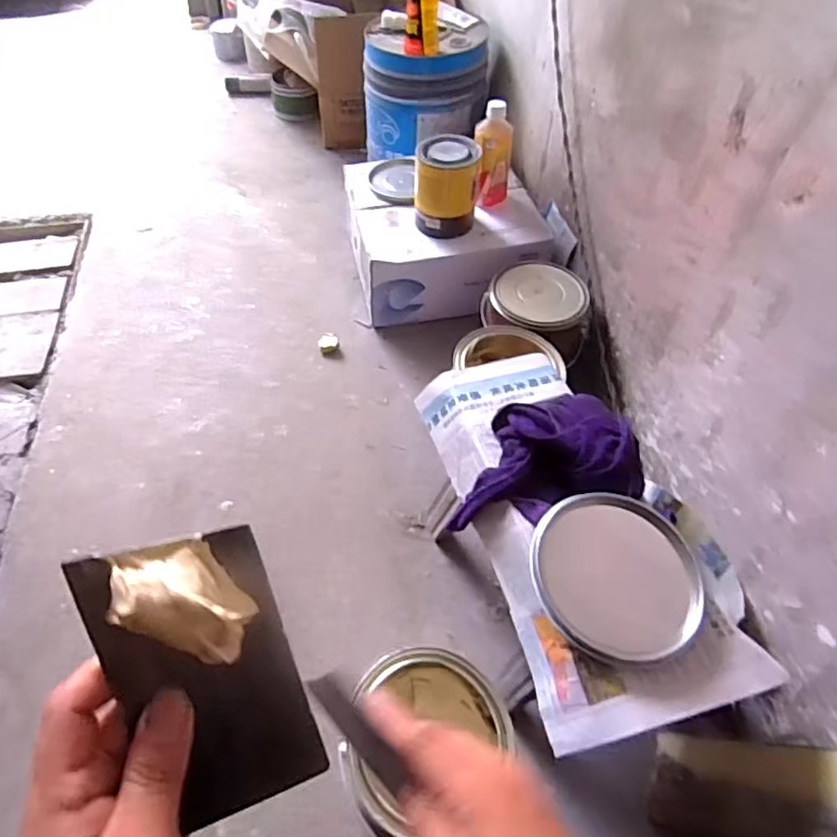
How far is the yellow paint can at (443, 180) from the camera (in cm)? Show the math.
Edges: (449, 134), (445, 239)
Real span ≈ 18.7 cm
Apparent span = √((449 - 445)² + (239 - 134)²) = 105 px
Focal length ≈ 590 px
Depth = focal length · real span / apparent span = 590 · 18.7 / 105 = 105.1 cm
